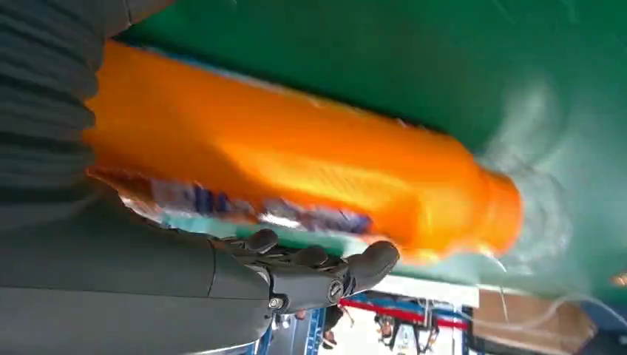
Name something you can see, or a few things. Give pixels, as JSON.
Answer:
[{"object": "orange Tide bottle", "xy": [310, 170]}]

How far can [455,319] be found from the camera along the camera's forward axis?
1963 mm
